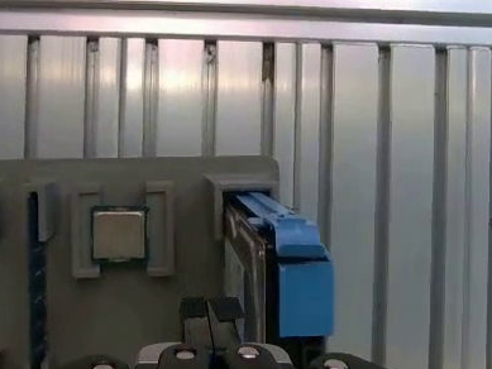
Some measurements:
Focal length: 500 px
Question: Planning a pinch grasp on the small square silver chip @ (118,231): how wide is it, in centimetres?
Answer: It's about 3.3cm across.

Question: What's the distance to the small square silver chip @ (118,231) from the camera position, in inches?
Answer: Approximately 12.5in.

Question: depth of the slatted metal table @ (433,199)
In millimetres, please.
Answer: It's roughly 346mm from the lens.

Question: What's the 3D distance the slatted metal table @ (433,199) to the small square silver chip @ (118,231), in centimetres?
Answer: 21.7cm

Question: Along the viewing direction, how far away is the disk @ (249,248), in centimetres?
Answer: It's roughly 20.7cm from the lens.

